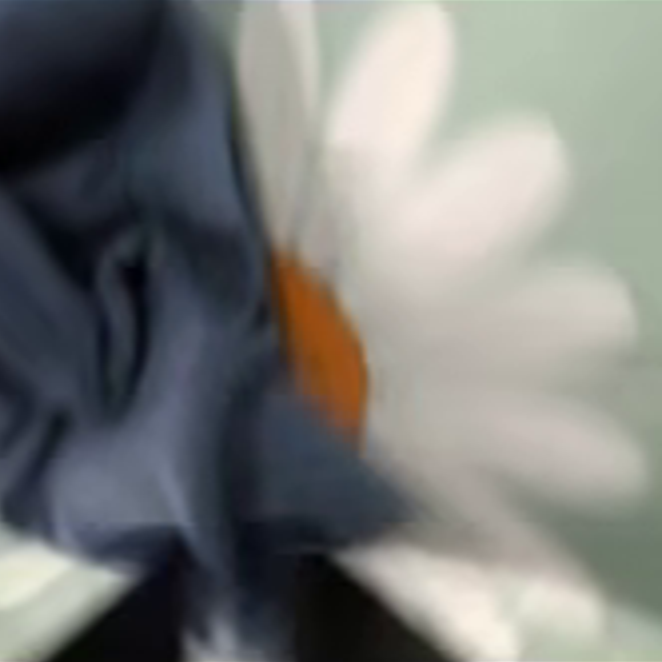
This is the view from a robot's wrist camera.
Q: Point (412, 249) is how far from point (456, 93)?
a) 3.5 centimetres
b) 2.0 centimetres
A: b
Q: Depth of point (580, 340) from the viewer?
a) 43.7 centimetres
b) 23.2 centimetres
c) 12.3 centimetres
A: c
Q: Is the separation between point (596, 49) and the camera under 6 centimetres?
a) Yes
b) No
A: b
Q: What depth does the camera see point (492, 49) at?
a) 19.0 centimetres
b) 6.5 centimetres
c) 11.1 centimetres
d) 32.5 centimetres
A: c
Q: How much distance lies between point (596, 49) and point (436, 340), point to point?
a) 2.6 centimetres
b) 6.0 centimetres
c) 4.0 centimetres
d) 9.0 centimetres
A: c
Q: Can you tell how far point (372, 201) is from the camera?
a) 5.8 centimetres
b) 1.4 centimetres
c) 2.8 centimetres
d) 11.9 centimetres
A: d
